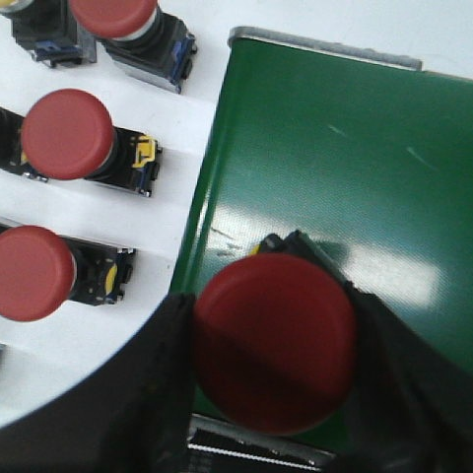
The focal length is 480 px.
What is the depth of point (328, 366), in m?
0.10
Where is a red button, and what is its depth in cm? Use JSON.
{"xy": [274, 330], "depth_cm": 10.3}
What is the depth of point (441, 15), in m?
0.27
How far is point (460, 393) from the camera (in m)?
0.08
